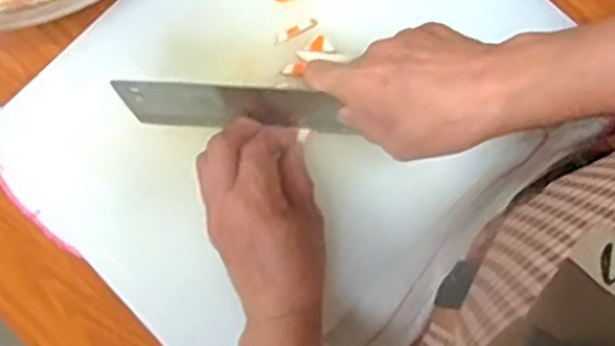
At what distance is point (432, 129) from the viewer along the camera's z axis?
424mm

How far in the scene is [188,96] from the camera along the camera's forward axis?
494 millimetres

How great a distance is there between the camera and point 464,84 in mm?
419

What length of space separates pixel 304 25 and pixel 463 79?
16.0 cm

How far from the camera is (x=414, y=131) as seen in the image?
0.429 metres

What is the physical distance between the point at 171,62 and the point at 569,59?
29.5 cm

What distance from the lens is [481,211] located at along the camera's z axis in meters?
0.542

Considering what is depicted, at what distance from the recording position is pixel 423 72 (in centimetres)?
43.3

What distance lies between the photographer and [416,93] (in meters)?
0.427

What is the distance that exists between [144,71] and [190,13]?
0.181 feet

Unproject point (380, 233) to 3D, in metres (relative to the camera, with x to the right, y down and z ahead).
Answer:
(0.051, 0.042, 0.549)

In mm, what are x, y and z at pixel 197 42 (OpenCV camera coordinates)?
(-81, -97, 566)

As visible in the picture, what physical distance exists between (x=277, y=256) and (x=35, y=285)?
205 millimetres

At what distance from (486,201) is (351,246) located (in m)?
0.099

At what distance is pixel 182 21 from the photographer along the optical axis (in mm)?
565

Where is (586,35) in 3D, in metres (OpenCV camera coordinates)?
(0.144, -0.071, 0.393)

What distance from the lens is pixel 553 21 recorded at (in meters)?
0.542

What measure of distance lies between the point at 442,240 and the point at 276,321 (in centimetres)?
14.2
